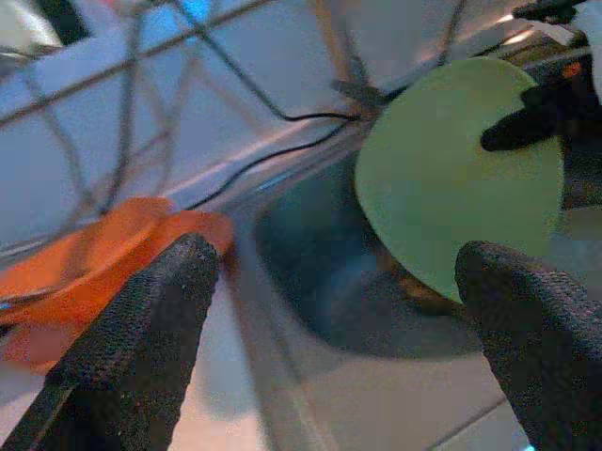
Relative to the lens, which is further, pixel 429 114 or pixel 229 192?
pixel 229 192

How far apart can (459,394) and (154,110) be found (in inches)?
18.27

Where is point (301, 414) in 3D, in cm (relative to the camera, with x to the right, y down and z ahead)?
(-0.2, 8.8, 17.6)

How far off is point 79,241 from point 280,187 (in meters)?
0.24

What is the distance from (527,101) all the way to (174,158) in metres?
0.41

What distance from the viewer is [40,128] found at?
1.459 feet

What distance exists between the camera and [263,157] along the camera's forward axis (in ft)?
1.82

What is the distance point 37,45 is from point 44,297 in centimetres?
36.9

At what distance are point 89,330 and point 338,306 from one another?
0.45m

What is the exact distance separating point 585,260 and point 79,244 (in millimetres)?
542

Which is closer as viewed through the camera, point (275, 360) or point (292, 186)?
point (275, 360)

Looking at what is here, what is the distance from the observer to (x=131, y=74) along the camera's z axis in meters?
0.45

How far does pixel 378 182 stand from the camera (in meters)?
0.43

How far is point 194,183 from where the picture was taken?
535 mm

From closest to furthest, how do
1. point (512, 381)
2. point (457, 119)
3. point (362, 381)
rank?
point (512, 381), point (362, 381), point (457, 119)

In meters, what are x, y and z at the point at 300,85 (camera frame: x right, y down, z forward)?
(-0.006, -0.201, 0.542)

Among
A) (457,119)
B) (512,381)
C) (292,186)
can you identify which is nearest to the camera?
(512,381)

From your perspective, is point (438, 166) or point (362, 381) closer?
point (362, 381)

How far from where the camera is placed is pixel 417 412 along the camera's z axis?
0.15m

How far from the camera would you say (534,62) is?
1.655 feet

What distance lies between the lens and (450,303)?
44.4 cm

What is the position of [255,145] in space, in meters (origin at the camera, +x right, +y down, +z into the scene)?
(-0.072, -0.118, 0.554)

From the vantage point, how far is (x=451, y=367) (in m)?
0.17
